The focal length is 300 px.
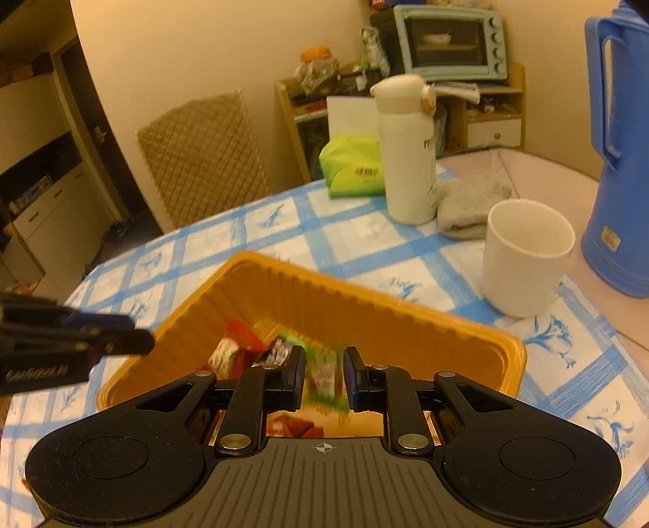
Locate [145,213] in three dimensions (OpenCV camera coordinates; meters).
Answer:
(-1.865, -0.710, 2.726)

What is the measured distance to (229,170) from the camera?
3.404ft

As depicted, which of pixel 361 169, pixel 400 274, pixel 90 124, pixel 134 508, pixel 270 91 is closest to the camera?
pixel 134 508

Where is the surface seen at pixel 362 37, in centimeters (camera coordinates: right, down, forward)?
(14.5, -93.6, 88.5)

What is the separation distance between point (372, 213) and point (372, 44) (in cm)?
88.4

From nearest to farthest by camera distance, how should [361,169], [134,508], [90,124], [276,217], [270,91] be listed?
[134,508]
[361,169]
[276,217]
[270,91]
[90,124]

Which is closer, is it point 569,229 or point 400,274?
point 569,229

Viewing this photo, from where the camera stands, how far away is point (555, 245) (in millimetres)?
216

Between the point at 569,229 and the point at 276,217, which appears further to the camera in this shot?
the point at 276,217

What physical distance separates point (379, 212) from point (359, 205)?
3.8 cm

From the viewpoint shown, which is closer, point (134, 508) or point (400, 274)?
point (134, 508)

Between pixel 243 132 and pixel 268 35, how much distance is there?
0.437 meters

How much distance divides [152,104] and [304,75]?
645 mm

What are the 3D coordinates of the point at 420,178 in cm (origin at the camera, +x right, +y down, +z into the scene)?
(11.5, -12.3, 33.8)

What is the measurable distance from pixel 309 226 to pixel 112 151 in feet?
10.033

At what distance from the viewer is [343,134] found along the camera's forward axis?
0.433 meters

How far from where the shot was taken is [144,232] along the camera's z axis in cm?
239.2

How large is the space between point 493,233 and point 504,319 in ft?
0.283

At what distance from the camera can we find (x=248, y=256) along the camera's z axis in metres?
0.294

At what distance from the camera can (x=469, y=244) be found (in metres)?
0.332

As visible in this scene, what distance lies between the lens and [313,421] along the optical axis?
222 mm

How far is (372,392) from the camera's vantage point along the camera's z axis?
0.302 ft

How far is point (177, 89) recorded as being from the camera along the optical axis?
94.6cm
